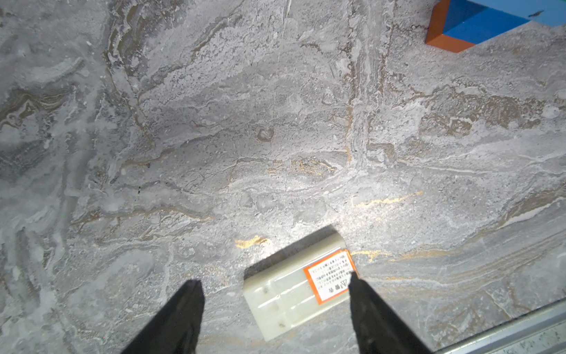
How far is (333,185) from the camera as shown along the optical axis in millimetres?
212

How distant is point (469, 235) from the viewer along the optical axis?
23.1 cm

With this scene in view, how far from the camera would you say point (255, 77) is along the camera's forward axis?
192 millimetres

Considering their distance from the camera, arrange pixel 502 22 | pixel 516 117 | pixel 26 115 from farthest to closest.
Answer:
pixel 516 117, pixel 26 115, pixel 502 22

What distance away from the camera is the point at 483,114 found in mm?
214

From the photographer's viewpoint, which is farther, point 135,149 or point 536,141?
point 536,141

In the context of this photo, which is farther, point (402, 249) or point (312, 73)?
point (402, 249)

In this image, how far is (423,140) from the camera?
0.213m

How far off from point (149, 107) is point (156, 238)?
10.6cm

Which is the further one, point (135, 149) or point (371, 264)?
point (371, 264)

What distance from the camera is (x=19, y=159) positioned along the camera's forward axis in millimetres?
185

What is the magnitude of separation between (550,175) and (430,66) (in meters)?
0.158

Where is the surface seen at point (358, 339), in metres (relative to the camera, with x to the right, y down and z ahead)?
(0.030, 0.061, 0.099)

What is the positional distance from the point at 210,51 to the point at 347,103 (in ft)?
0.405

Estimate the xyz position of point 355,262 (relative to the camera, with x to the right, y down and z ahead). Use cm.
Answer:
(6.7, 7.4, 22.4)

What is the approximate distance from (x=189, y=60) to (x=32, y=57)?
122 mm

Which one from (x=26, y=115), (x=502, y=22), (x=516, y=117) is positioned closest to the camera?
(x=502, y=22)

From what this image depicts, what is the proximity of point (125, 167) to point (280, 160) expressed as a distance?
131mm

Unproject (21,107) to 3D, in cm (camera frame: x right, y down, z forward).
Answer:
(-21.1, -5.3, 17.9)

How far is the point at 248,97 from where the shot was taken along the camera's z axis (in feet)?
0.636

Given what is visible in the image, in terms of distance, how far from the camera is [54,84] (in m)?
0.179

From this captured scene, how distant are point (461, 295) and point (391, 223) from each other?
10.2 centimetres

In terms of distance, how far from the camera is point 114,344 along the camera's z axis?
215 mm
